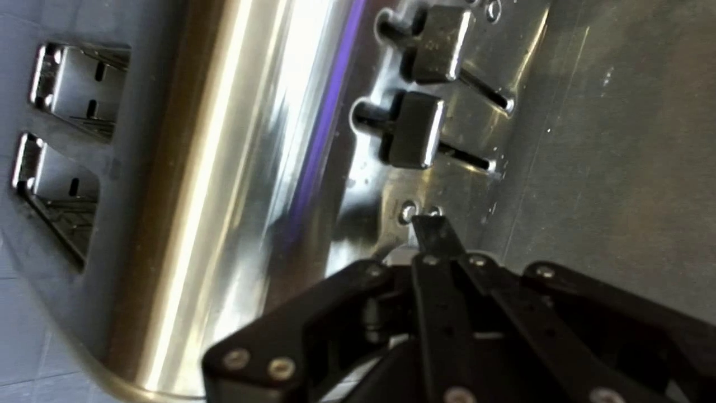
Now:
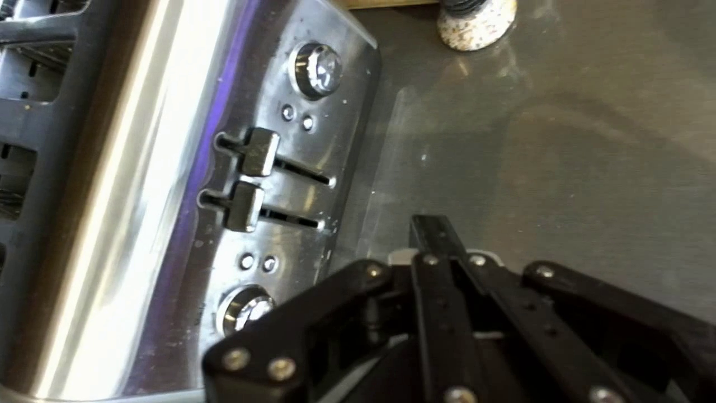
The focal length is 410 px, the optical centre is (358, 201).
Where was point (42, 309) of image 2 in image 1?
[147, 267]
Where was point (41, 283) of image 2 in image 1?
[144, 231]
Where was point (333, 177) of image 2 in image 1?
[512, 97]
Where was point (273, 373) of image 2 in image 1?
on the gripper
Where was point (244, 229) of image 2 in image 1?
[413, 163]
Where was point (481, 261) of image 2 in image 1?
on the gripper
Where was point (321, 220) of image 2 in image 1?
[493, 160]
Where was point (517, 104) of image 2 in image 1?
out of view
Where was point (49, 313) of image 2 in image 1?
[155, 274]
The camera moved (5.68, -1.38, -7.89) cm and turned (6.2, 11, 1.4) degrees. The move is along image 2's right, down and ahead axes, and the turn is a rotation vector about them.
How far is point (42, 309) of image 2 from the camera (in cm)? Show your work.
Match in image 1: (147, 267)
Lens distortion: small
With the camera's turn undone = (147, 267) rotated by (-6.2, -11, -1.4) degrees = (30, 333)
Shift in y = 333 - 309 = 24 px
Pixels from centre = 333 - 201 = 132 px
Depth = (focal length · move down - pixels from centre · move ahead) / shift = (410 · (-1.38) - 132 · (-7.89)) / 24 = (-565.8 - (-1041.48)) / 24 = 475.68 / 24 = 19.8 cm
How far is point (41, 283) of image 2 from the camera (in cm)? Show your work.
Match in image 1: (144, 231)
Lens distortion: small
With the camera's turn undone = (144, 231) rotated by (-6.2, -11, -1.4) degrees = (28, 291)
Shift in x = 28 - 41 = -13 px
Pixels from centre = 28 - 358 = -330 px
Depth = (focal length · move right - pixels from centre · move ahead) / shift = (410 · 5.68 - (-330) · (-7.89)) / (-13) = (2328.8 - 2603.7) / (-13) = -274.9 / (-13) = 21.1 cm
